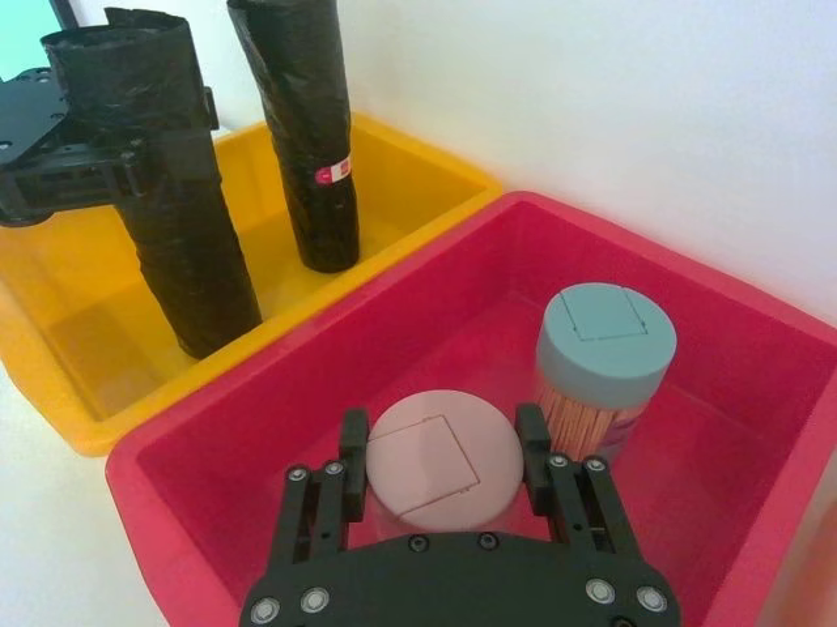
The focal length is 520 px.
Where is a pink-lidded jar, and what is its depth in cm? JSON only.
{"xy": [425, 468], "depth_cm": 14.8}
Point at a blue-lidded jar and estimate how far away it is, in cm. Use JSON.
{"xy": [604, 352], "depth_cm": 18.0}
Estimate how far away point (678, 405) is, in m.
0.256
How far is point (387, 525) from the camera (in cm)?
14.6
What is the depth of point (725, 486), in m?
0.227
